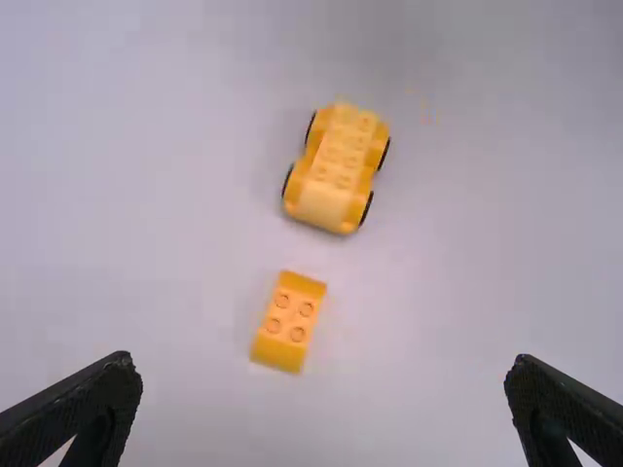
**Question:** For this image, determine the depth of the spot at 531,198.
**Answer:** 30.6 centimetres

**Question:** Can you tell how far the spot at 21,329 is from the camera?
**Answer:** 25.0 centimetres

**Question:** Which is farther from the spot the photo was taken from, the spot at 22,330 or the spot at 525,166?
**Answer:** the spot at 525,166

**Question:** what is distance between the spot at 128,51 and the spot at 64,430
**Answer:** 35.9 centimetres

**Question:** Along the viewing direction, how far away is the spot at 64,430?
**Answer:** 6.9 centimetres

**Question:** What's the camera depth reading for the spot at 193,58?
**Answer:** 33.8 centimetres

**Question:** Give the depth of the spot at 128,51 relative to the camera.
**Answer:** 33.8 centimetres

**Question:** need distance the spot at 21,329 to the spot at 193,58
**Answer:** 25.3 centimetres

